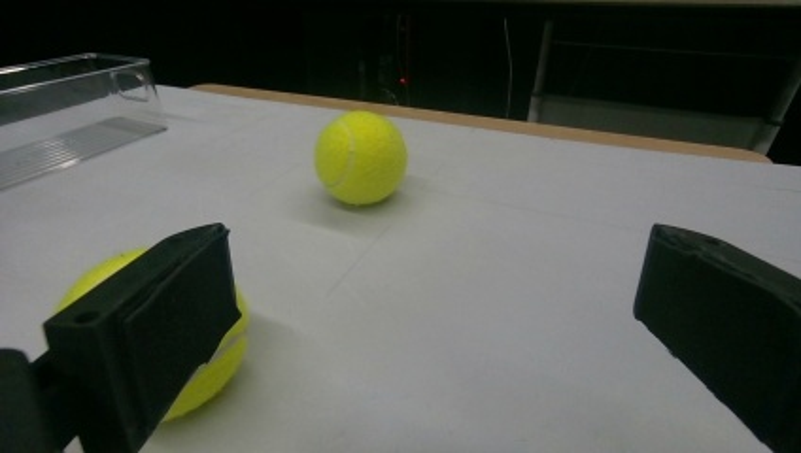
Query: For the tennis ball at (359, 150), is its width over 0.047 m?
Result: yep
